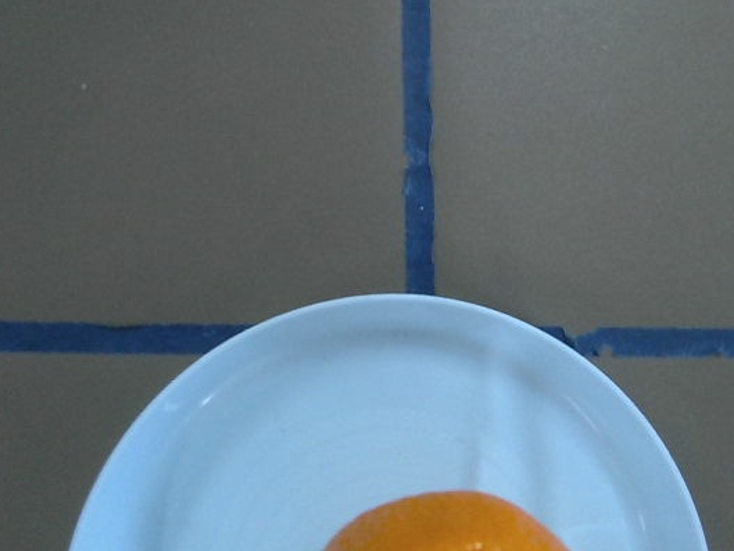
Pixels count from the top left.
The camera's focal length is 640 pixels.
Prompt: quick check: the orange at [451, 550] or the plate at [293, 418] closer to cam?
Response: The orange.

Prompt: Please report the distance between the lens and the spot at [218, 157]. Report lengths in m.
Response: 0.216 m.

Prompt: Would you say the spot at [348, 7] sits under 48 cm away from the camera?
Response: Yes.

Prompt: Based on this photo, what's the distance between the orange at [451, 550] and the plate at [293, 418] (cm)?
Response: 7.1 cm.

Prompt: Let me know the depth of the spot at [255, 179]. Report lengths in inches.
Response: 8.5 in.

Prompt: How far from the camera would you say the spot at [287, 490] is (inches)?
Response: 8.1 in.

